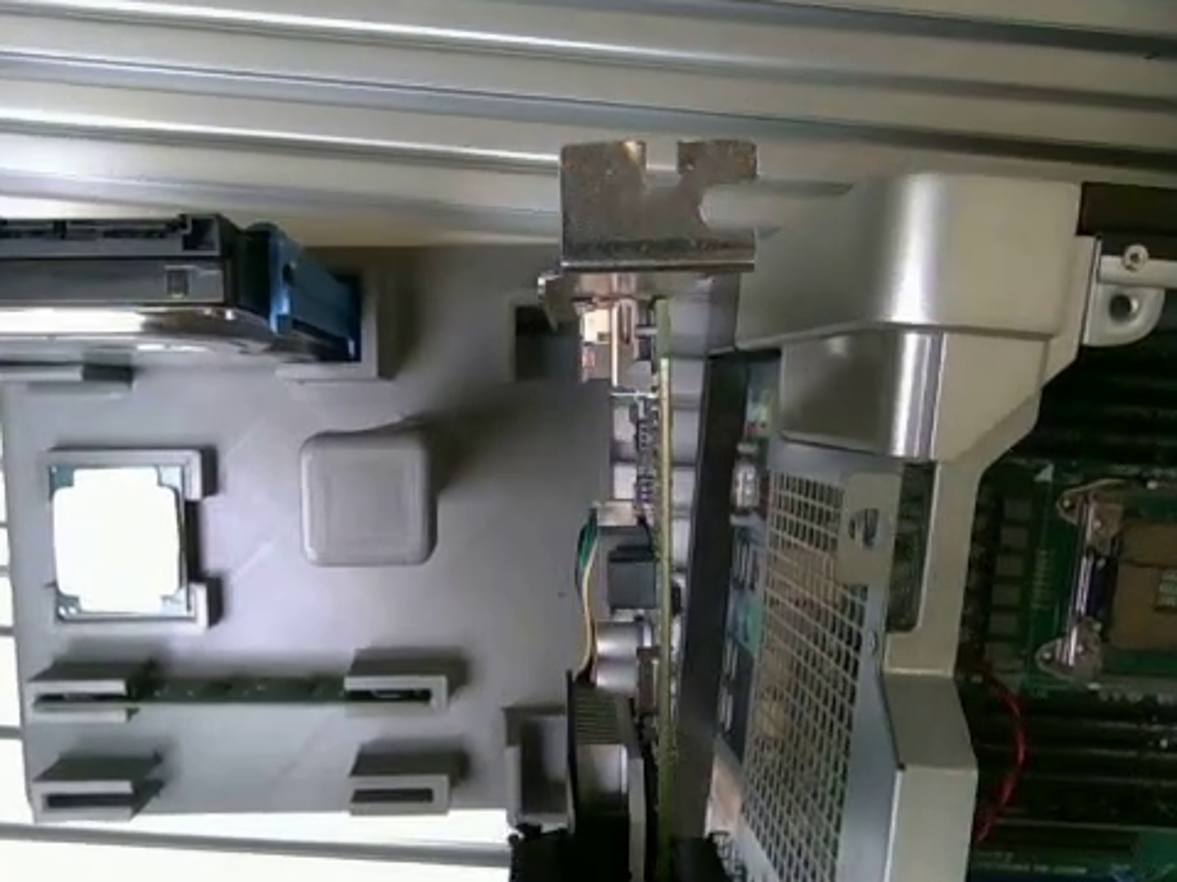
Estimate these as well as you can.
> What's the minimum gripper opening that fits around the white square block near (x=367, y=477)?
0.028 meters
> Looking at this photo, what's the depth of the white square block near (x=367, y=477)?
0.210 meters
